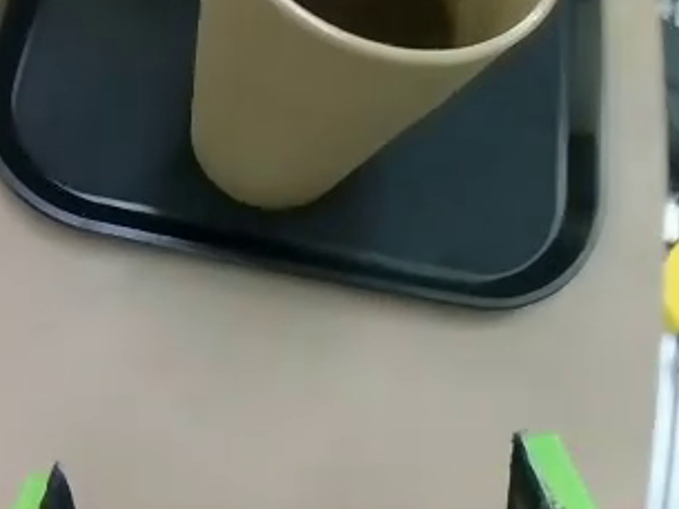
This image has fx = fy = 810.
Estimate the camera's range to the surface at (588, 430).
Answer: Roughly 32.9 cm.
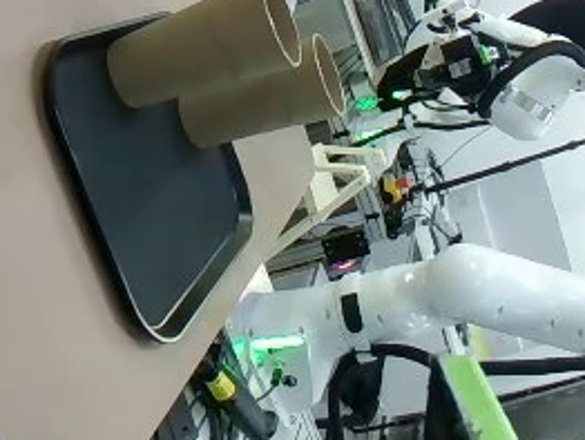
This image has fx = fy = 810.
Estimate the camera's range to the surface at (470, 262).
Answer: Roughly 109.3 cm.
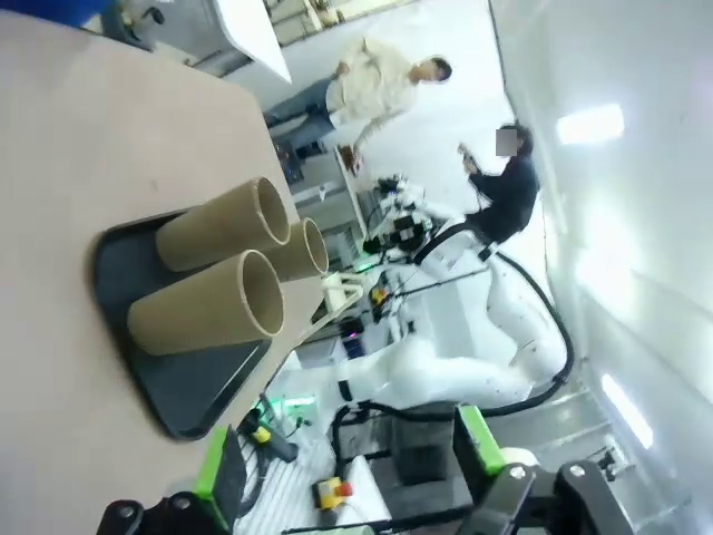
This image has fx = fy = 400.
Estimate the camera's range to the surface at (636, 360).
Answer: Roughly 271.5 cm.
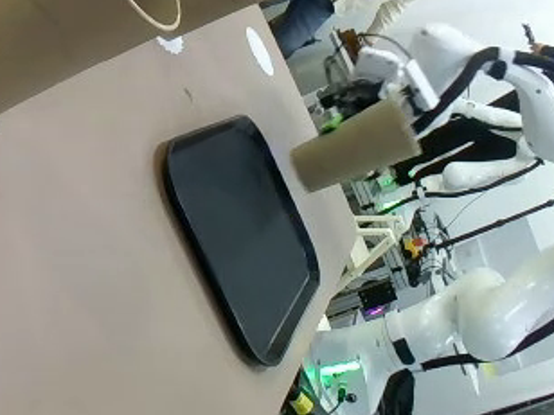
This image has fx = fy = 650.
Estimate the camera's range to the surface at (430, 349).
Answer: Roughly 116.7 cm.
